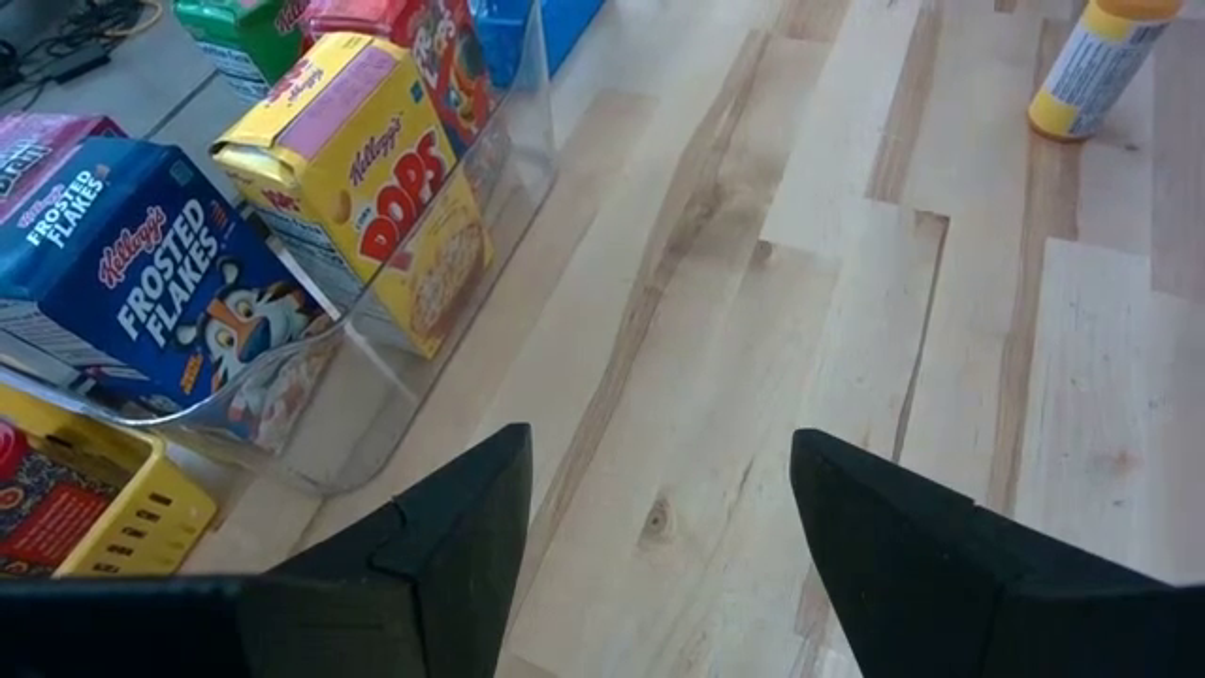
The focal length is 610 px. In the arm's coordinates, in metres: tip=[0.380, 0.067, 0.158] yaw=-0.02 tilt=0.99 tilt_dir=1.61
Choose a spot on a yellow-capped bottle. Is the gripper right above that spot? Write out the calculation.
Yellow-capped bottle: pixel (1119, 29)
Where the gripper would land: (672, 629)
Error right in the image ≈ 0.221 m
Error up in the image ≈ 0.235 m
Image right, in the arm's axes = (cos(yaw), sin(yaw)) = (cos(-0.02), sin(-0.02)) = (1.000, -0.020)
Image up, in the arm's axes = (-sin(yaw), cos(yaw)) = (0.020, 1.000)
Move = error right * image right + error up * image up = 0.221 * (1.000, -0.020) + 0.235 * (0.020, 1.000) = (0.226, 0.231) m
Target = tip + move = (0.380, 0.067) + (0.226, 0.231) = (0.606, 0.298) m
Distance to move = sqrt(0.226^2 + 0.231^2) = 0.323 m
Lined up (within 0.02 m)? 0.323 >= 0.02, so no
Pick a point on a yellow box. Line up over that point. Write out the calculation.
Yellow box: pixel (336, 159)
Where the gripper would land: (672, 629)
Error right in the image ≈ -0.108 m
Error up in the image ≈ 0.127 m
Image right, in the arm's axes = (cos(yaw), sin(yaw)) = (cos(-0.02), sin(-0.02)) = (1.000, -0.020)
Image up, in the arm's axes = (-sin(yaw), cos(yaw)) = (0.020, 1.000)
Move = error right * image right + error up * image up = -0.108 * (1.000, -0.020) + 0.127 * (0.020, 1.000) = (-0.105, 0.129) m
Target = tip + move = (0.380, 0.067) + (-0.105, 0.129) = (0.275, 0.196) m
Distance to move = sqrt((-0.105)^2 + 0.129^2) = 0.166 m
Lined up before moving (within 0.02 m)? 0.166 >= 0.02, so no
